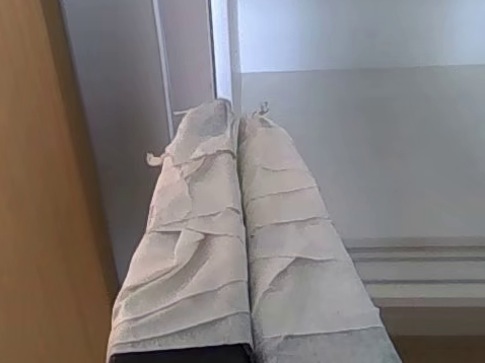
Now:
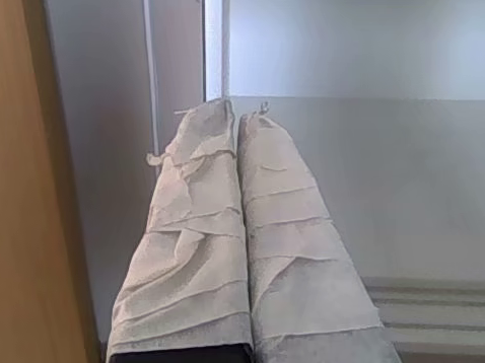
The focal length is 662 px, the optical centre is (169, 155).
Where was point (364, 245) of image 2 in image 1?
[378, 208]
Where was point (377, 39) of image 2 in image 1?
[383, 7]
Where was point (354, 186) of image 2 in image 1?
[366, 152]
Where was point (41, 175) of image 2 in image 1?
[62, 145]
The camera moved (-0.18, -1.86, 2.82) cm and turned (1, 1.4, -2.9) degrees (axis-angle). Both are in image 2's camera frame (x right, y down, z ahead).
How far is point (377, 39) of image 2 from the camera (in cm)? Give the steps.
Match in image 1: (383, 7)
Lens distortion: small
Corrected for the turn = (383, 7) rotated by (-1, -1.4, 2.9) degrees = (371, 31)
Disparity in y = 31 - 39 = -8 px, too small to triangulate
Depth: about 111.9 cm
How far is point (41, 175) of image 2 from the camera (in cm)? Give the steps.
Match in image 1: (62, 145)
Lens distortion: small
Corrected for the turn = (62, 145) rotated by (-1, -1.4, 2.9) degrees = (46, 151)
Disparity in y = 151 - 175 = -24 px
Pixels from centre = 151 - 155 = -4 px
Depth = (focal length * move down - pixels from centre * move ahead) / disparity = (662 * (-1.86) - (-4) * 2.82) / (-24) = (-1231.32 - (-11.28)) / (-24) = -1220.04 / (-24) = 50.8 cm
